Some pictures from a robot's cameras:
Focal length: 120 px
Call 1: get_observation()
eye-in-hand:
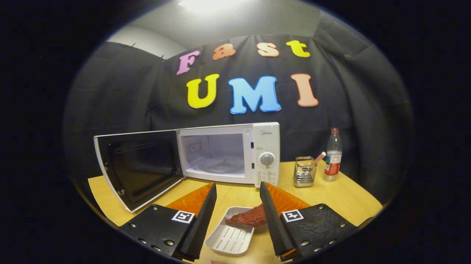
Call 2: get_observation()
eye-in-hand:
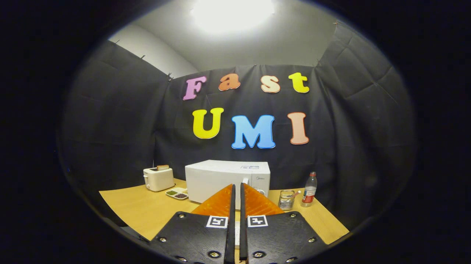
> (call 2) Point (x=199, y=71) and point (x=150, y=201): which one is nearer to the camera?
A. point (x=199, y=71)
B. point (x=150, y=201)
B
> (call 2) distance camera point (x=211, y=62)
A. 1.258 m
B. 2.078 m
B
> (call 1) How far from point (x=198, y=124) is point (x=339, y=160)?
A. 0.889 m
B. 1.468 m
A
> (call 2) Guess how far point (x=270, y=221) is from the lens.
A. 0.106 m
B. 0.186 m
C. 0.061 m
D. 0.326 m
C
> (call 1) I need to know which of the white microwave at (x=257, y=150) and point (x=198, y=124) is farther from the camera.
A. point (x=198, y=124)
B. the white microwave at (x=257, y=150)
A
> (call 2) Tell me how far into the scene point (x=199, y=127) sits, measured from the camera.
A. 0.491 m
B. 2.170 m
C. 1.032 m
C
